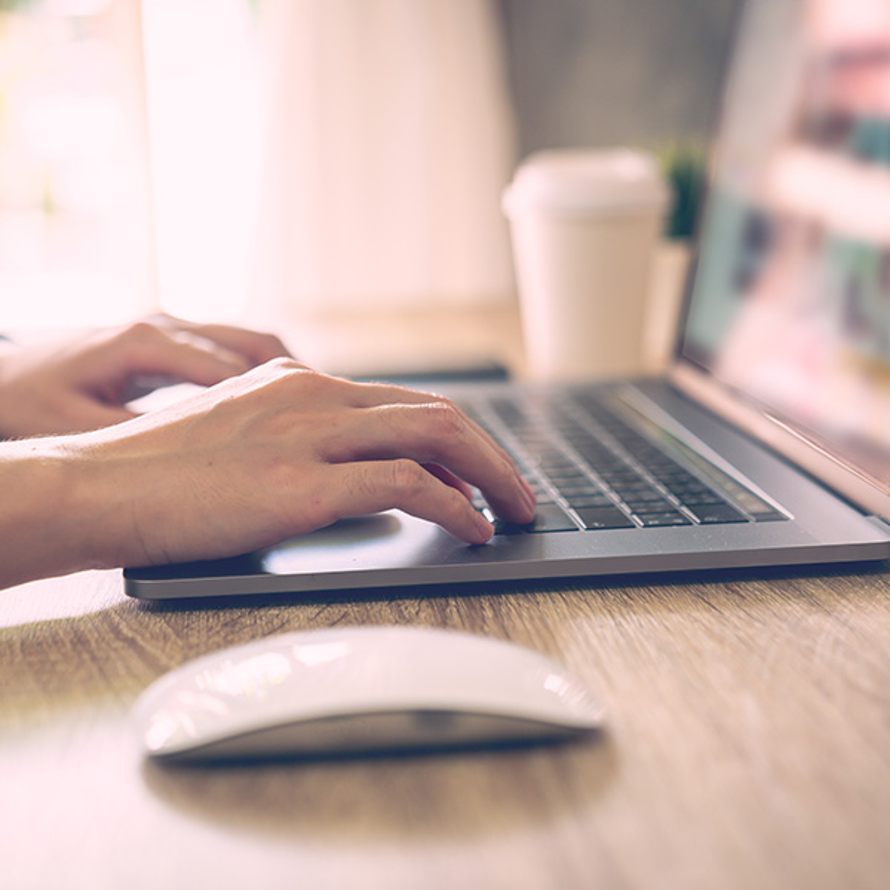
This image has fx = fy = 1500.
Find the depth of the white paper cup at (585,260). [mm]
824 mm

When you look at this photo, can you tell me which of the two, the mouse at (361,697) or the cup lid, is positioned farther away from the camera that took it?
The cup lid

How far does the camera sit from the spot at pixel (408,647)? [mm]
385 mm

